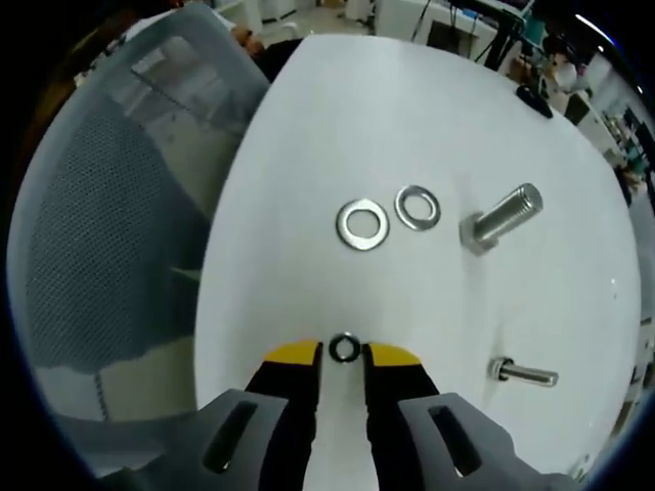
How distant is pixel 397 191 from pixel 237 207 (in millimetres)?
118

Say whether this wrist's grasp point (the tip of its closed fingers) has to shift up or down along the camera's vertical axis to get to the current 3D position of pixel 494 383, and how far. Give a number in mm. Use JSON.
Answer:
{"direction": "down", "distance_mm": 40}

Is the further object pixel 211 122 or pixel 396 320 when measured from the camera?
pixel 211 122

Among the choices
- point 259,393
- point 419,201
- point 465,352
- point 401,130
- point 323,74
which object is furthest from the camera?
point 323,74

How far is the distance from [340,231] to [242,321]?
8.7 centimetres

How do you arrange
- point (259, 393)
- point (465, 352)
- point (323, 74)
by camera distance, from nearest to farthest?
point (259, 393)
point (465, 352)
point (323, 74)

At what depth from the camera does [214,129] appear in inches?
7.13

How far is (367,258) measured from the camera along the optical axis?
0.446 feet

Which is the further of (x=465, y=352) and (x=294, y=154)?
(x=294, y=154)

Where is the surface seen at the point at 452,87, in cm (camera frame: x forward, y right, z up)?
(20.0, 16.1, 22.1)

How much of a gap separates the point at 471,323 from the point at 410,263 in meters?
0.063

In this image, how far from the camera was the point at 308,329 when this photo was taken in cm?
12.4

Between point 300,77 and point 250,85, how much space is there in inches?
2.46

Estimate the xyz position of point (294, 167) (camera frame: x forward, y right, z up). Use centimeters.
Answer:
(15.7, -3.1, 6.3)

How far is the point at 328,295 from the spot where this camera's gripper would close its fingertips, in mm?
35

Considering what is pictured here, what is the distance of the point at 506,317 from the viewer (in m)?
0.121

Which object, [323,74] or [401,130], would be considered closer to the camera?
[401,130]

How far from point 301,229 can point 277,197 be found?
3.1 cm

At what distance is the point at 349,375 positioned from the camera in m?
0.115

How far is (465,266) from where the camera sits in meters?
0.133

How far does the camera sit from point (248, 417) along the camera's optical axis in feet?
0.154

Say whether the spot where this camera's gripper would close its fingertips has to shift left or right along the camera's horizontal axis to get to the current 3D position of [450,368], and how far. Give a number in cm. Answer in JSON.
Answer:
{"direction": "right", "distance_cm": 7.3}

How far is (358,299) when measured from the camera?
0.129 meters

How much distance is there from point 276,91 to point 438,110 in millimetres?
181

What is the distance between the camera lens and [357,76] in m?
0.199

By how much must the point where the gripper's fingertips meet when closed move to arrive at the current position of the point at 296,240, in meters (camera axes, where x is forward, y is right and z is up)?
(0.015, -0.029, 0.067)

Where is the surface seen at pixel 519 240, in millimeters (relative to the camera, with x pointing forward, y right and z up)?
(138, 160, 7)
